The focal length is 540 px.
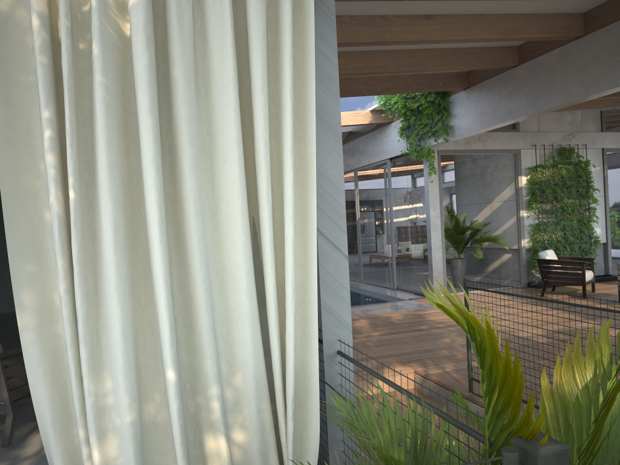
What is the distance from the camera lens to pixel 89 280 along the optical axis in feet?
6.16

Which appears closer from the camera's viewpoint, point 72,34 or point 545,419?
point 545,419

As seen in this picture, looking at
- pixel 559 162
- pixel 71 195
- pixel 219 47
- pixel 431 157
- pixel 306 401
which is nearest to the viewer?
pixel 71 195

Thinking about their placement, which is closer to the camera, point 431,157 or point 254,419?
point 254,419

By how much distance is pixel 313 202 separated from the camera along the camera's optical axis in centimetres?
216

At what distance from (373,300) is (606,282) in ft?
14.9

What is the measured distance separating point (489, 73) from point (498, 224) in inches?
130

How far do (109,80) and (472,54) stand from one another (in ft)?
20.2

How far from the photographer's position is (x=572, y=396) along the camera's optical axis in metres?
1.43

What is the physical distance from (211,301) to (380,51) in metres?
5.39

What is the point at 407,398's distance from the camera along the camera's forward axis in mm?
1501

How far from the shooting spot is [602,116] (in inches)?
427

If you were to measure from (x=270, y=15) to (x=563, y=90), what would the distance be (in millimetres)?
5449

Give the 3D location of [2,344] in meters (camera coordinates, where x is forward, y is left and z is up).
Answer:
(7.54, 4.32, -1.58)

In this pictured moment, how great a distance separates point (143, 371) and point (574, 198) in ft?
34.2

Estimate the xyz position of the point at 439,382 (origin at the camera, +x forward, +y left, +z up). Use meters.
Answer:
(4.62, -1.12, -1.29)

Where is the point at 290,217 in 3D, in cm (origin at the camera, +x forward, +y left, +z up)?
(210, 7, 6)

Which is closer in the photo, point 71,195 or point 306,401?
point 71,195

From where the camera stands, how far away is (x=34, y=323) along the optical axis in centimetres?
189

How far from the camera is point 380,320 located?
25.1 ft

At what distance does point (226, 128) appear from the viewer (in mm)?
2032

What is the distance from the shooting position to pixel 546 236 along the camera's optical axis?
1025 centimetres

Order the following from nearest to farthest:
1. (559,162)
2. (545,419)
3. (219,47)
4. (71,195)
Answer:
(545,419) → (71,195) → (219,47) → (559,162)
